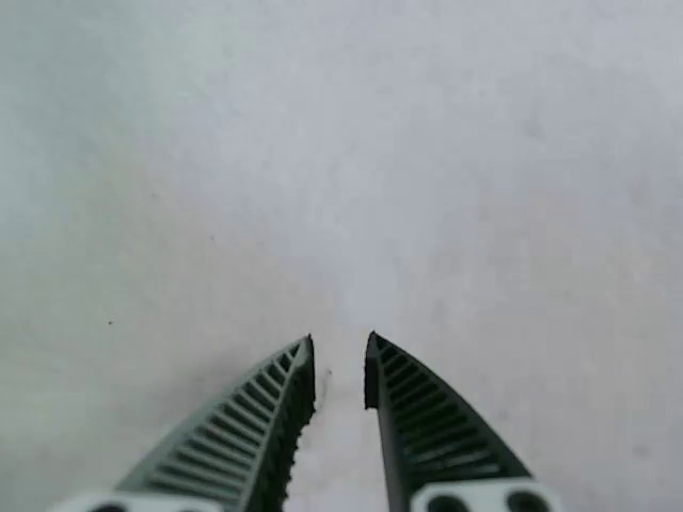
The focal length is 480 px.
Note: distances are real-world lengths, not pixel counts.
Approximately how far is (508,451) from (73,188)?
0.160m

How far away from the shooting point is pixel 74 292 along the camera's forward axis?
16.2cm

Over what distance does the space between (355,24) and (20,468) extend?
0.189 m

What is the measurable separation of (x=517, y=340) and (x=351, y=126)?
0.097m

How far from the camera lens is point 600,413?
0.535ft

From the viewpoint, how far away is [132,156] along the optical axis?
17.3 cm

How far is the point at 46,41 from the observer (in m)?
0.179

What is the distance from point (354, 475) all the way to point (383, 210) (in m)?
0.089

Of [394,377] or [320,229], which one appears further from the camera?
[320,229]

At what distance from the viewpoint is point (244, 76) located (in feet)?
0.591

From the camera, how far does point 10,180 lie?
16.9cm

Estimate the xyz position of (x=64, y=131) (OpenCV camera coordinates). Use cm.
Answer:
(-9.9, -4.5, 17.3)

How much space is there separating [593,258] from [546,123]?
0.173 ft

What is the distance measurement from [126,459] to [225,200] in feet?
0.294

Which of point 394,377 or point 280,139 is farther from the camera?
point 280,139

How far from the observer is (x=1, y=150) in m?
0.170

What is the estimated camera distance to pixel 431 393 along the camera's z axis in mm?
102

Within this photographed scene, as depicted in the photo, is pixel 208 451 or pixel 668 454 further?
pixel 668 454

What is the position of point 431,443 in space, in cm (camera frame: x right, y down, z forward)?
(1.6, 3.4, 8.9)

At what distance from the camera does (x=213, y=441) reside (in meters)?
0.090

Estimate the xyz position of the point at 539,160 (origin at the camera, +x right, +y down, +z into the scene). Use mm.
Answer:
(73, -36, 178)
